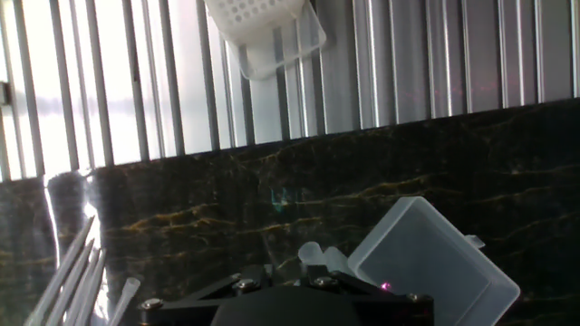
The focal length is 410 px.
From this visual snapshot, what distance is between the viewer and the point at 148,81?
455 mm

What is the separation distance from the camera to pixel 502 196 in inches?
18.07

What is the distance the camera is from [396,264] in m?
0.431

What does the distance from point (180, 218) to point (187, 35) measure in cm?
20.4

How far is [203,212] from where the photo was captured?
1.524 feet

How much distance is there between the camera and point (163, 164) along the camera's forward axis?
0.461 meters

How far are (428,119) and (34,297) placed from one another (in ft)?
1.616

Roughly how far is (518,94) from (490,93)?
0.031 meters

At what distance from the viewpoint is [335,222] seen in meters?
0.464

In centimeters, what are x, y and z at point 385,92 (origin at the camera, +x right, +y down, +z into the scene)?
(10.3, -7.4, 45.3)

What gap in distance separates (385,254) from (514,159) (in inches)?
7.07

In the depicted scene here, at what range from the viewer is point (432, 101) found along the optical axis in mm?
453

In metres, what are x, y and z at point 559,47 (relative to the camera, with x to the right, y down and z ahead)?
(0.291, -0.122, 0.447)

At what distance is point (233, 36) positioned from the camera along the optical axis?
398 mm

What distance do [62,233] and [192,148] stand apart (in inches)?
6.99

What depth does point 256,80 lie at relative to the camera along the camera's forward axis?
453 mm

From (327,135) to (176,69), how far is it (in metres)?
0.183

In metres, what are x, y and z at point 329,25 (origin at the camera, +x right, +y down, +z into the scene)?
(0.040, -0.146, 0.448)
